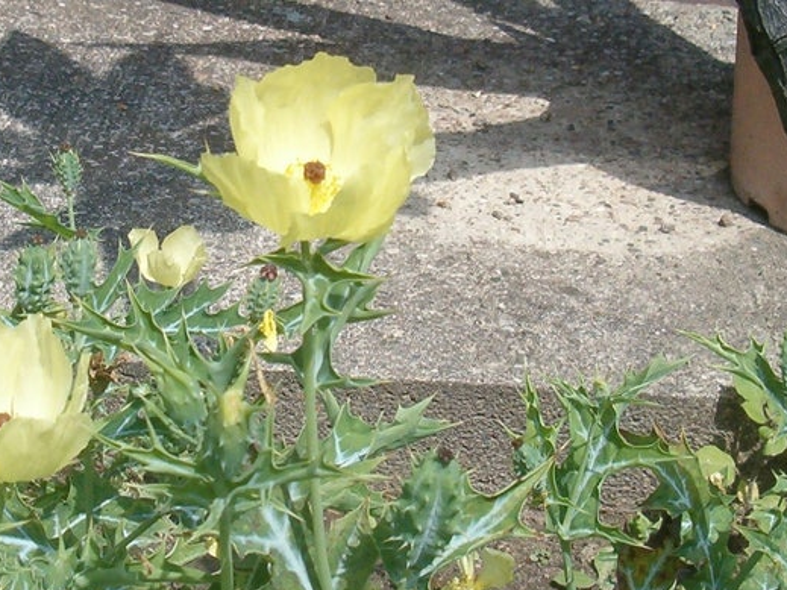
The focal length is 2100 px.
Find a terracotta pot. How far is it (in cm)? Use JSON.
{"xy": [768, 155], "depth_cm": 113.8}
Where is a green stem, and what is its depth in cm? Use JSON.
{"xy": [325, 560], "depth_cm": 61.8}
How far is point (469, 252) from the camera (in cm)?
111.2
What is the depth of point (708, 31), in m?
1.391
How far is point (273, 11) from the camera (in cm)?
140.8
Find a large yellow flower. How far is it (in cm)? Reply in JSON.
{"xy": [322, 150], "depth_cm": 61.6}
